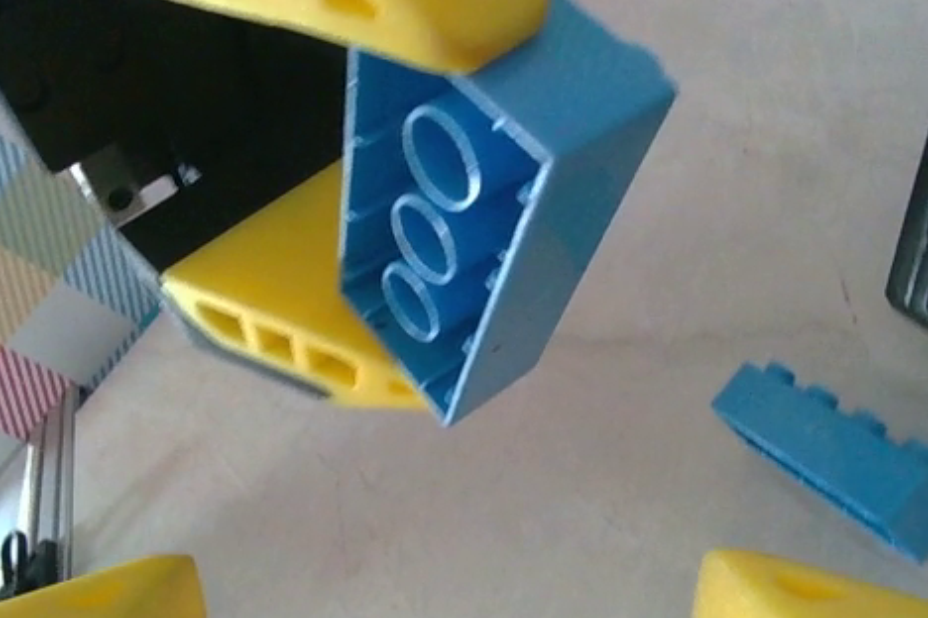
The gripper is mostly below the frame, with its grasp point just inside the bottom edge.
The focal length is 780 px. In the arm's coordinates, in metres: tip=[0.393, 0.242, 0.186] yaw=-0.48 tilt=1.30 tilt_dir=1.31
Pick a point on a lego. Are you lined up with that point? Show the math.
Lego: at (891, 486)
Where the gripper would land if it went straight down: below the image
Gap right in the image: about 0.037 m
Gap up in the image: about 0.063 m
Image right, in the arm's axes = (cos(yaw), sin(yaw)) = (cos(-0.48), sin(-0.48)) = (0.887, -0.462)
Image up, in the arm's axes = (-sin(yaw), cos(yaw)) = (0.462, 0.887)
Move = gap right * image right + gap up * image up = 0.037 * (0.887, -0.462) + 0.063 * (0.462, 0.887) = (0.062, 0.039) m
New position = tip + move = (0.393, 0.242) + (0.062, 0.039) = (0.455, 0.281) m
Length of the move = sqrt(0.062^2 + 0.039^2) = 0.073 m
Lined up (within 0.02 m)? 0.073 >= 0.02, so no
